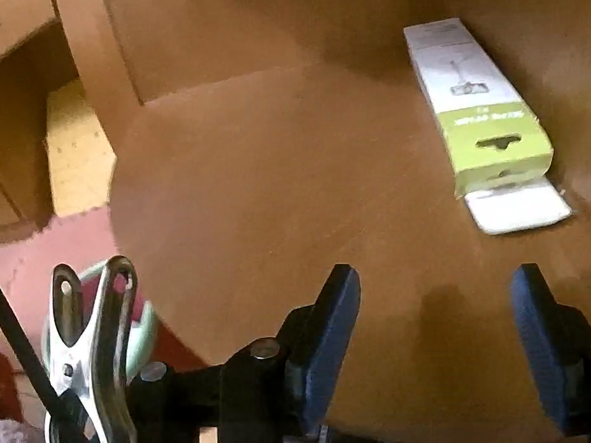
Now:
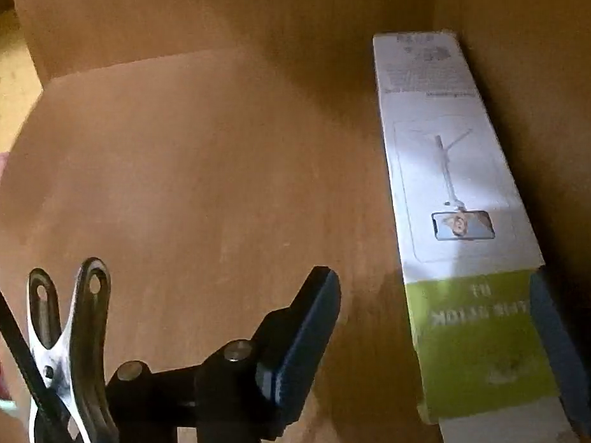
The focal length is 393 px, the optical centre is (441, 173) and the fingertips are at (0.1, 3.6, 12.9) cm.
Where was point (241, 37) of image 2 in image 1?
[305, 48]
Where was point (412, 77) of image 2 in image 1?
[433, 38]
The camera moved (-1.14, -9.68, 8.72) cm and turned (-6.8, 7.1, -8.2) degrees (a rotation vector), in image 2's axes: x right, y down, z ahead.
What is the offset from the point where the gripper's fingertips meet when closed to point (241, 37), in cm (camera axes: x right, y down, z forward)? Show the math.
Same point in image 1: (305, 48)
Lens distortion: large, but it has little effect on this depth
Without the rotation = (305, 48) rotated by (6.8, -7.1, 8.2) degrees = (264, -38)
Parallax in y = -38 - 37 = -75 px
Pixels from centre = -38 - 173 = -211 px
Depth = (focal length * move down - pixels from centre * move ahead) / parallax = (393 * (-9.68) - (-211) * 8.72) / (-75) = (-3804.24 - (-1839.92)) / (-75) = -1964.32 / (-75) = 26.2 cm
Right of the camera ~ -15.5 cm
Down from the camera ~ -10.4 cm
Offset = (right, down, depth) - fingertips = (-15.5, -10.4, 26.2) - (0.1, 3.6, 12.9) = (-15.6, -14.0, 13.3) cm
Between the fingers? no
